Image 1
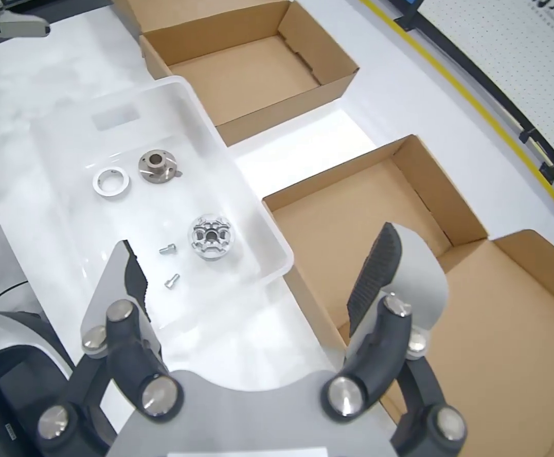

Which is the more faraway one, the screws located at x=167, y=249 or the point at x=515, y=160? the point at x=515, y=160
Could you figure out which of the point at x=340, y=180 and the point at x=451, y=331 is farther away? the point at x=340, y=180
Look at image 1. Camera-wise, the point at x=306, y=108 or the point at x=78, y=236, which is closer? the point at x=78, y=236
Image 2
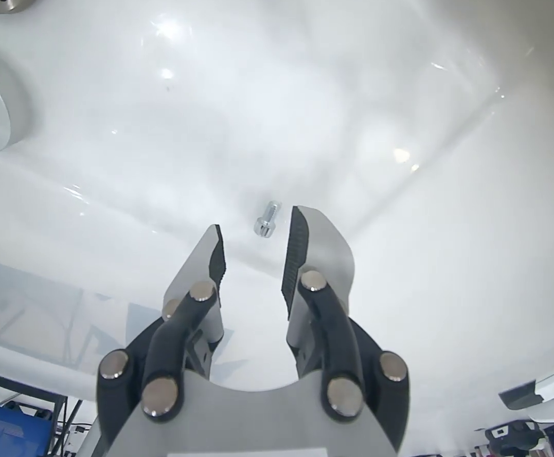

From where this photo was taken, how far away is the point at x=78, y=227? 174 mm
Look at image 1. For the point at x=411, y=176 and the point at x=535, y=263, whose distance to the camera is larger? the point at x=411, y=176
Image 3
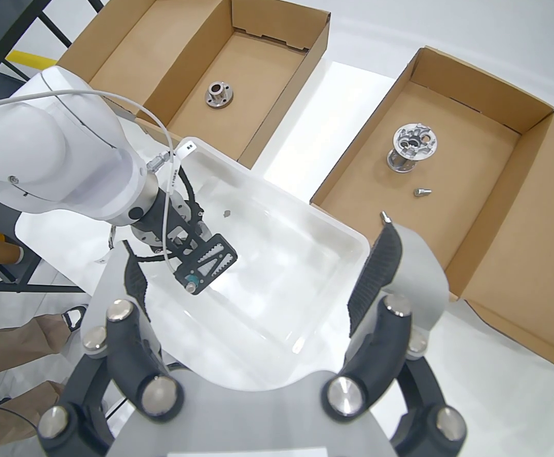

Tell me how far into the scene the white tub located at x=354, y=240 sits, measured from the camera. 309 mm
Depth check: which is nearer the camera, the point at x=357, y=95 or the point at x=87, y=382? the point at x=87, y=382
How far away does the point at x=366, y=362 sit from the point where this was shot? 69 mm
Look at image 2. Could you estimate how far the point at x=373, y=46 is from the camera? 105 mm
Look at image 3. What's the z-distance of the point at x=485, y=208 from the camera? 359 mm
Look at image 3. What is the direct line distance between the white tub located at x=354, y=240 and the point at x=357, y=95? 284 mm
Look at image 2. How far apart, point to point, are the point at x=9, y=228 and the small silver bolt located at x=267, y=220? 199 mm
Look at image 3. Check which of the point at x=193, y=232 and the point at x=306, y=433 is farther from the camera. the point at x=193, y=232
